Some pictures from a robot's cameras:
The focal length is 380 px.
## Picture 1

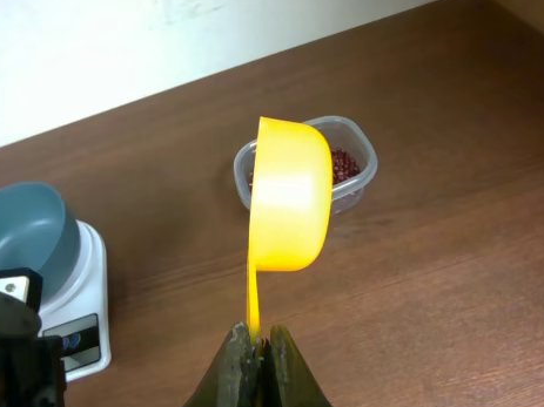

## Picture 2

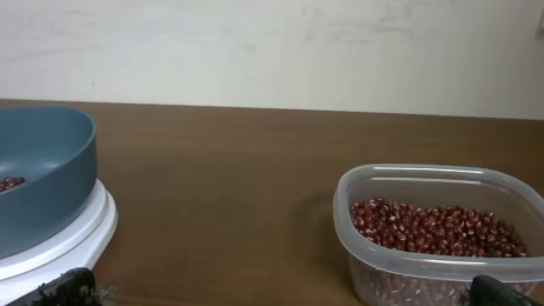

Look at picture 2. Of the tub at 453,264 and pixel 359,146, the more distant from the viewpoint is pixel 359,146.
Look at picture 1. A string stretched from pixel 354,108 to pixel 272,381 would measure 57.0 cm.
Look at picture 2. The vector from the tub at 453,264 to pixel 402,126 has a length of 36.8 cm.
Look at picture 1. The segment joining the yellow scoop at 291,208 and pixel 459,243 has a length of 37.2 cm.
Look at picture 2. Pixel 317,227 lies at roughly 37.5 cm from the camera.
